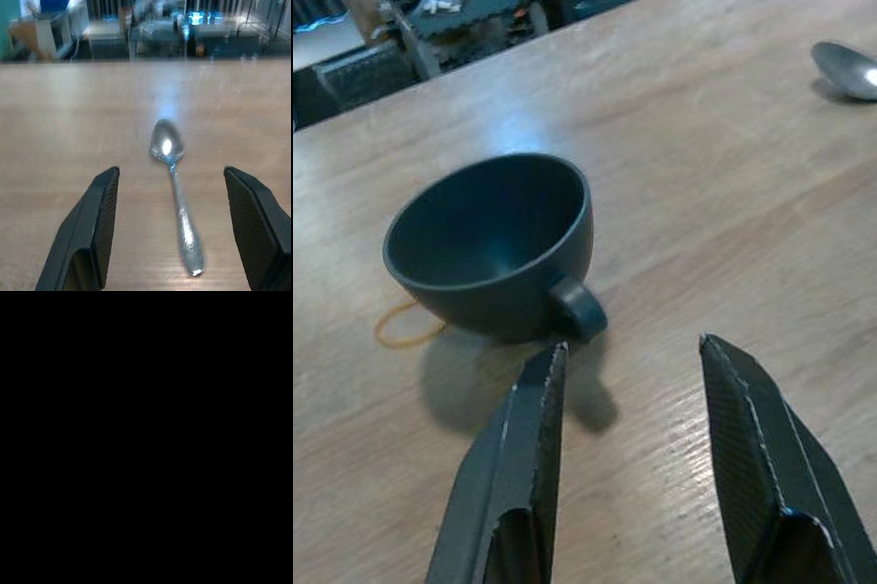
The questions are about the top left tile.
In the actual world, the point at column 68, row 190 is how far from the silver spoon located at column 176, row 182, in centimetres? 9.9 cm
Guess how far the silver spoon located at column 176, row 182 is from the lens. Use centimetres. 22.6 cm
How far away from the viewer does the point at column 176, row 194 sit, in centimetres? 21.4 cm
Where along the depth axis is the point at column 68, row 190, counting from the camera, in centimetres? 22.4 cm
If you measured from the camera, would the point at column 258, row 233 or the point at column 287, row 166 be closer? the point at column 258, row 233
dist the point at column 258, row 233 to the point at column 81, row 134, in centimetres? 25.1 cm
